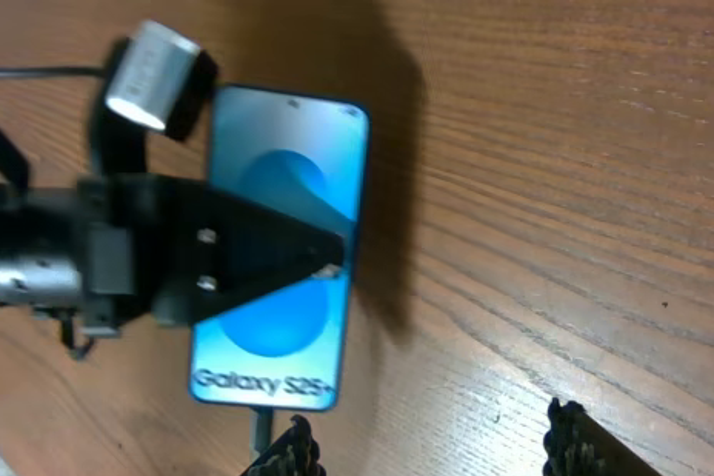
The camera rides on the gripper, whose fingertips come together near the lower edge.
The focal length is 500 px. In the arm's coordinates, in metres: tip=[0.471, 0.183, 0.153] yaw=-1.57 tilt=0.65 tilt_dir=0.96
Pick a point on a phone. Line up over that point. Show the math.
Phone: at (286, 137)
Going straight down, the gripper lands at: (601, 331)
Error right in the picture: about -0.131 m
Error up in the picture: about 0.089 m
Picture right, in the arm's axes = (cos(yaw), sin(yaw)) = (cos(-1.57), sin(-1.57)) = (0.001, -1.000)
Picture up, in the arm's axes = (-sin(yaw), cos(yaw)) = (1.000, 0.001)
Move = error right * picture right + error up * picture up = -0.131 * (0.001, -1.000) + 0.089 * (1.000, 0.001) = (0.089, 0.131) m
Target = tip + move = (0.471, 0.183) + (0.089, 0.131) = (0.560, 0.314) m
Distance to move = sqrt(0.089^2 + 0.131^2) = 0.158 m
Lined up already (within 0.02 m)? 0.158 >= 0.02, so no
